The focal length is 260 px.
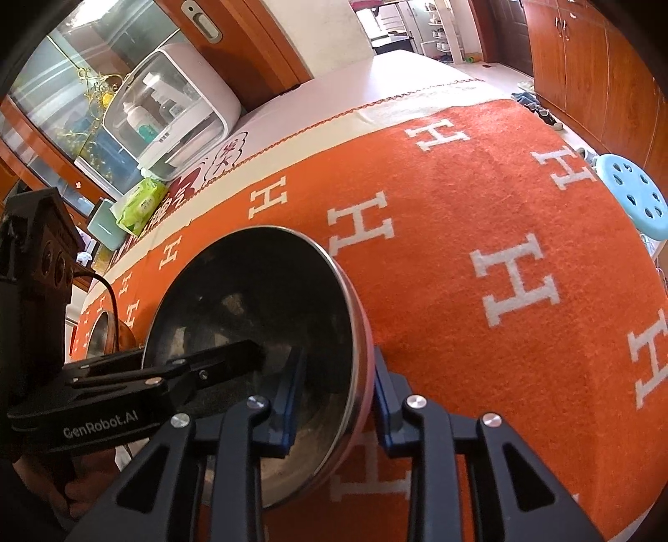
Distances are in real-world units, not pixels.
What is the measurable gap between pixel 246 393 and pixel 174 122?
0.531 m

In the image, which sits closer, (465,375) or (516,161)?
(465,375)

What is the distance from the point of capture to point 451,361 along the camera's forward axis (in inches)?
4.29

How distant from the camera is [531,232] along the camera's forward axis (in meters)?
0.115

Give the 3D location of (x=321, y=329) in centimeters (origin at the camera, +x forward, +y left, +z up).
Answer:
(12.0, 0.7, -2.0)

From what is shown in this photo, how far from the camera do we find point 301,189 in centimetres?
22.0

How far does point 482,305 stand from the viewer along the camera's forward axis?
0.373ft

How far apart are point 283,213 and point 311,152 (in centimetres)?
8.9

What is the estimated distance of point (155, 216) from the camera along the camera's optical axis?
43.0 centimetres

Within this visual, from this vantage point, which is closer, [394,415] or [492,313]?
[394,415]

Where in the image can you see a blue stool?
[639, 200]

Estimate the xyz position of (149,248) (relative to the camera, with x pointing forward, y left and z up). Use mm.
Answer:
(352, 320, 67)

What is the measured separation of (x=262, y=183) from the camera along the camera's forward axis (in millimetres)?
259

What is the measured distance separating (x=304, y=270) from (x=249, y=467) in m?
0.083

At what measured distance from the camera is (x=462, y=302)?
0.390ft

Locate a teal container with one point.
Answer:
[100, 223]

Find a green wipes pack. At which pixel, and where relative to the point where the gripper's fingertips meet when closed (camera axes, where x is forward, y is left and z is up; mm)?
(140, 204), offset (283, 422, 215)

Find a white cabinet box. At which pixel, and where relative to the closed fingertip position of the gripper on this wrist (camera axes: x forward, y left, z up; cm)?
(167,125), offset (22.9, 34.3, 36.6)

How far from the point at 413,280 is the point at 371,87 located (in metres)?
0.324

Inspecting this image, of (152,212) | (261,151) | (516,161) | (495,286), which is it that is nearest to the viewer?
(495,286)

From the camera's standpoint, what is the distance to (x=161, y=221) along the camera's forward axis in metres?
0.382
